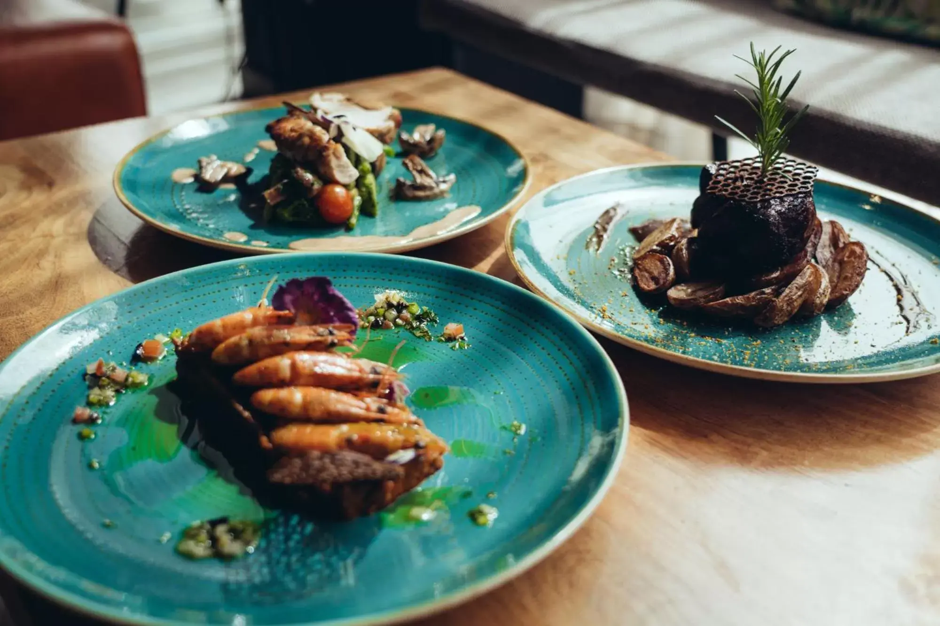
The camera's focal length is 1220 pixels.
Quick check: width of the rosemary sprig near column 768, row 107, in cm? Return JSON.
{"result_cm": 5.2}
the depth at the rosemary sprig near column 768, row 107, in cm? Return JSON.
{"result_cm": 68.2}
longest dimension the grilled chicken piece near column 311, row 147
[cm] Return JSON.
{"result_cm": 6.6}
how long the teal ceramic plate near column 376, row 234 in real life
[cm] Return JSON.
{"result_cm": 27.5}
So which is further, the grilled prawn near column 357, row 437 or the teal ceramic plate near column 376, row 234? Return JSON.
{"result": "teal ceramic plate"}
